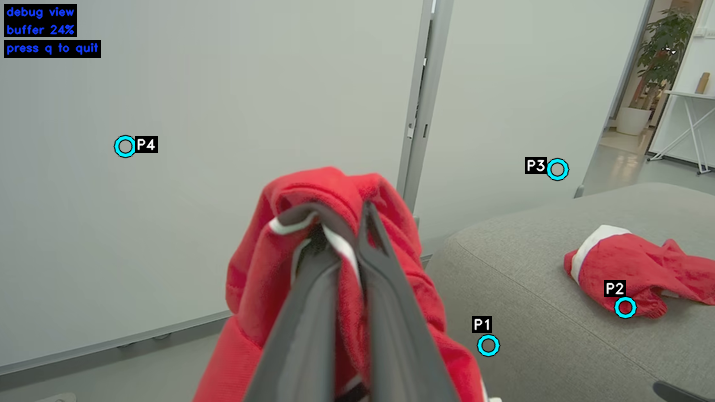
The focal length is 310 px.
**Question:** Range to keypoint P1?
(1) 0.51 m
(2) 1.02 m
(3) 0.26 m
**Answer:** (1) 0.51 m

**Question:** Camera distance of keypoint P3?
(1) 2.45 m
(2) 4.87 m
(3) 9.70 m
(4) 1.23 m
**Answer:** (4) 1.23 m

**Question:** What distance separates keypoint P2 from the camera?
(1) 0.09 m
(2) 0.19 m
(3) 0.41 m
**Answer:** (3) 0.41 m

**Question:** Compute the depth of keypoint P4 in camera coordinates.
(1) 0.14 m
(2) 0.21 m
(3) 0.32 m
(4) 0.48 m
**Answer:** (4) 0.48 m

